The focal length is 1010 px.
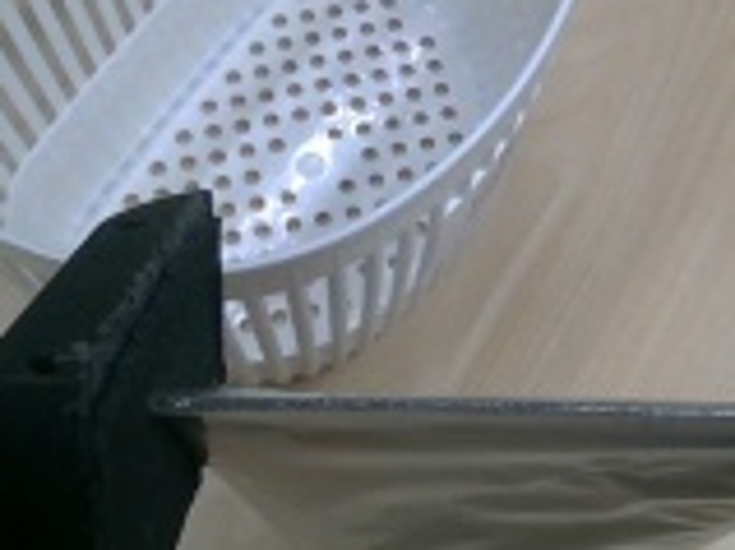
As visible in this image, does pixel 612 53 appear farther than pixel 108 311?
Yes

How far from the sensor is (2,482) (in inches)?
2.85

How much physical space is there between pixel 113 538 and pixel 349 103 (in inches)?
9.03

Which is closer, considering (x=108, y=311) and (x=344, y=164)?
(x=108, y=311)

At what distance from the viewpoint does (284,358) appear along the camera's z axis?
238 mm

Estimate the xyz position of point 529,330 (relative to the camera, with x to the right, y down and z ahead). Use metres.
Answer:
(0.044, 0.015, 0.272)

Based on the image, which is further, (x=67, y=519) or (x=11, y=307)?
(x=11, y=307)

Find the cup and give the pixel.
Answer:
(515,506)

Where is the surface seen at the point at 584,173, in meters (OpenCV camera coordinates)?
(0.064, -0.030, 0.289)

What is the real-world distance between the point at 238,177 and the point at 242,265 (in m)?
0.12

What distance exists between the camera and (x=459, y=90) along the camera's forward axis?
0.29m

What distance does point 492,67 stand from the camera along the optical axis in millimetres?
287

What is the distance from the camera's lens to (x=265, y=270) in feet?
0.57

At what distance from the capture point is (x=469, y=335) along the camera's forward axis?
27.2 cm

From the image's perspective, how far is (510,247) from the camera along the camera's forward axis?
0.920ft

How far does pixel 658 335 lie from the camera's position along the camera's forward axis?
271 mm

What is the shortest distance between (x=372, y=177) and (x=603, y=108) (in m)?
0.07
